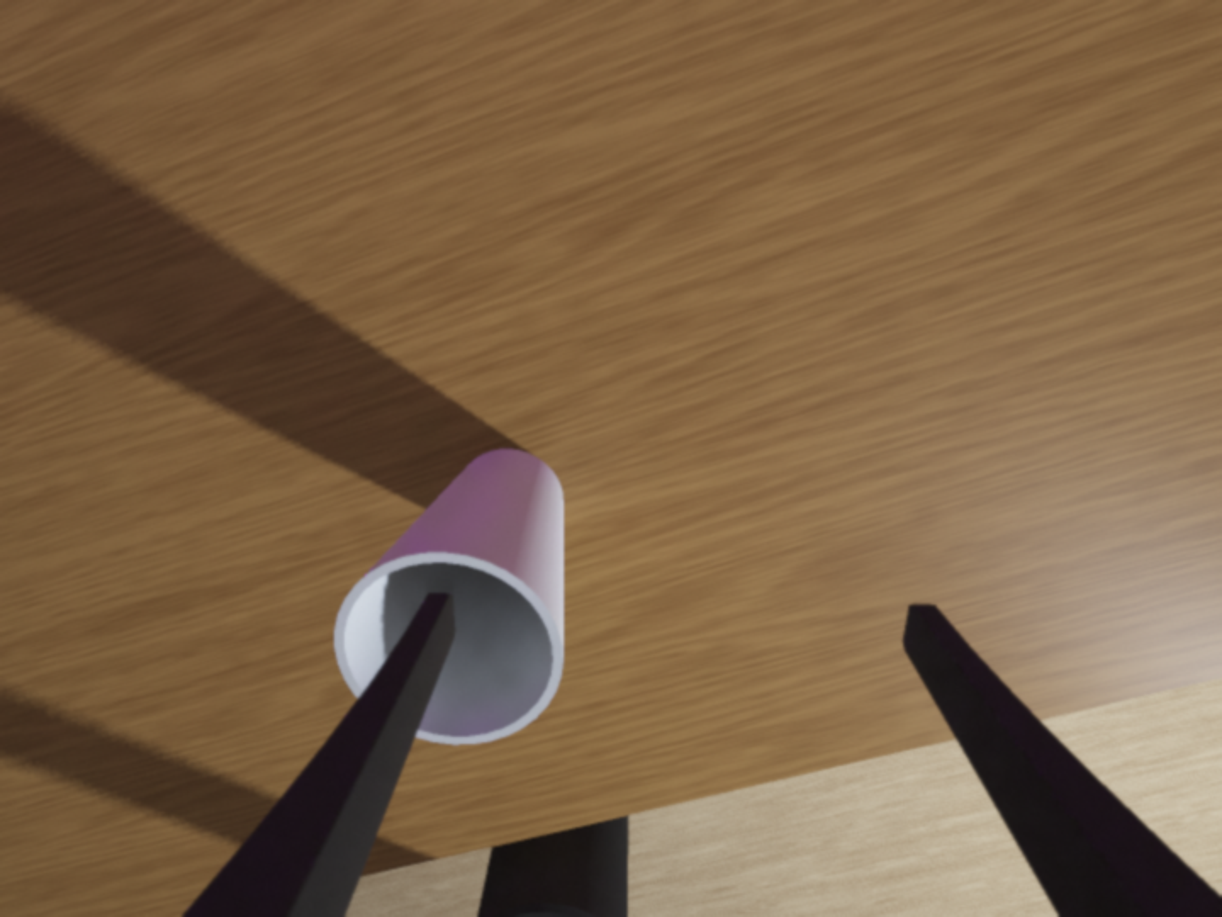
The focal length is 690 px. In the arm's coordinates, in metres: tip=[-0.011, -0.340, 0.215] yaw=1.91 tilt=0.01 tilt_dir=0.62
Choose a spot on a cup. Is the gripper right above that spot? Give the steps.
Cup: pixel (491, 615)
Spot straight below the gripper: (653, 400)
Error right in the picture ≈ -0.063 m
Error up in the picture ≈ -0.072 m
Picture right, in the arm's axes = (cos(yaw), sin(yaw)) = (cos(1.91), sin(1.91)) = (-0.333, 0.943)
Picture up, in the arm's axes = (-sin(yaw), cos(yaw)) = (-0.943, -0.333)
Move = error right × picture right + error up × picture up = -0.063 × (-0.333, 0.943) + (-0.072) × (-0.943, -0.333) = (0.089, -0.035) m
Target = tip + move = (-0.011, -0.340) + (0.089, -0.035) = (0.078, -0.375) m
Length of the move = √(0.089² + (-0.035)²) = 0.096 m
Lined up (within 0.02 m)? 0.096 ≥ 0.02, so no
